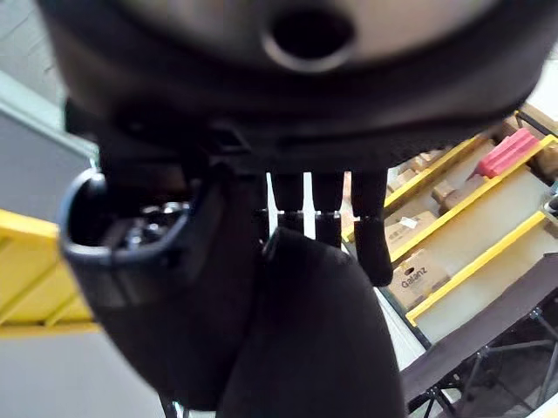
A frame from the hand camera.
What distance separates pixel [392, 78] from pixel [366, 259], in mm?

Approximately 104 mm.

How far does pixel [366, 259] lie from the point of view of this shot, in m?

It's about 0.136 m away.

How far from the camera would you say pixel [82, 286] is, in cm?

Depth: 5.2 cm.

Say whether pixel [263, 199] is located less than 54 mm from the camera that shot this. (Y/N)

N

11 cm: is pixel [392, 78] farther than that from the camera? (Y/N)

N

